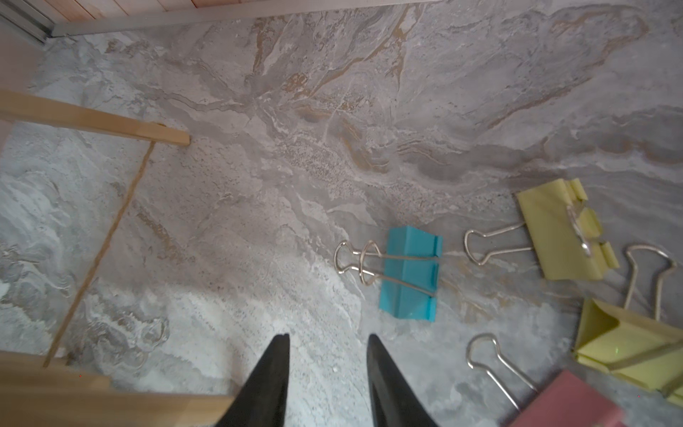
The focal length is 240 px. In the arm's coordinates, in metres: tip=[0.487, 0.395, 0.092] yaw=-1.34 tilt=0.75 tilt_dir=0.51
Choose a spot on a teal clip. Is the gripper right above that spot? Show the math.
Teal clip: pixel (411, 274)
Going straight down, the gripper lands at: (356, 317)
Error right in the image ~ 0.037 m
Error up in the image ~ 0.027 m
Image right, in the arm's axes = (cos(yaw), sin(yaw)) = (cos(-1.34), sin(-1.34)) = (0.229, -0.973)
Image up, in the arm's axes = (-sin(yaw), cos(yaw)) = (0.973, 0.229)
Move = error right * image right + error up * image up = 0.037 * (0.229, -0.973) + 0.027 * (0.973, 0.229) = (0.035, -0.030) m
New position = tip + move = (0.487, 0.395) + (0.035, -0.030) = (0.522, 0.365) m
Distance to move = sqrt(0.035**2 + (-0.030)**2) = 0.046 m
Lined up (within 0.02 m)? 0.046 >= 0.02, so no
